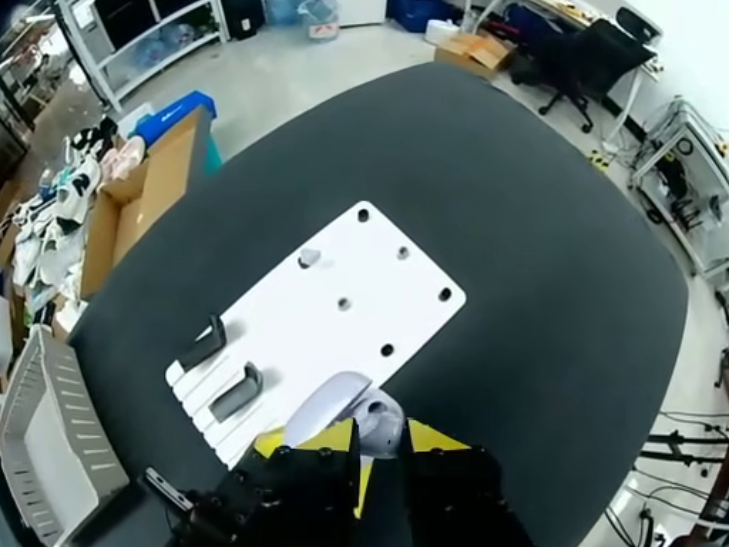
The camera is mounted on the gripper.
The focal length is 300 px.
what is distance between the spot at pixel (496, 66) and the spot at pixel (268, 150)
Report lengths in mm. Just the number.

1932

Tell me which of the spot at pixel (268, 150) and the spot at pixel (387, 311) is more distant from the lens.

spot at pixel (268, 150)

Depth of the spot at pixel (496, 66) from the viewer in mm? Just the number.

1507

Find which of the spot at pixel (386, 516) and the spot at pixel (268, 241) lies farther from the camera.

spot at pixel (268, 241)

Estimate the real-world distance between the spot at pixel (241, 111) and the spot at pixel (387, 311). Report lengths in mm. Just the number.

1770

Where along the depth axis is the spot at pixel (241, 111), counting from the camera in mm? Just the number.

1514

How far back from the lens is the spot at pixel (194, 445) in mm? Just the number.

242

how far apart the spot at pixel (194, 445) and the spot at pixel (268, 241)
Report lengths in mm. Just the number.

239

